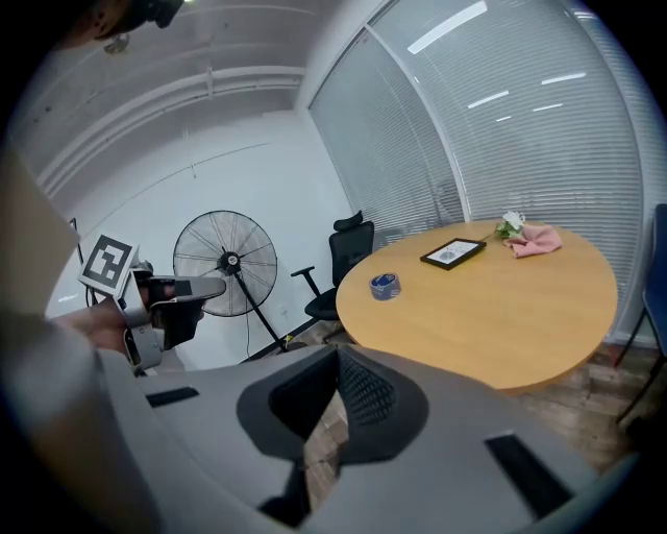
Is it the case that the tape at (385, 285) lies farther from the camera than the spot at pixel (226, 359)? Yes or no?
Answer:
no
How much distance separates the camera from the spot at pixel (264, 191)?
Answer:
It's roughly 1.4 metres from the lens.
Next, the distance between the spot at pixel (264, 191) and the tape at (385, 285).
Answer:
About 1.5 metres.
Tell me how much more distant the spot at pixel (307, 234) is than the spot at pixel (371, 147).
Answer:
Roughly 0.5 metres.
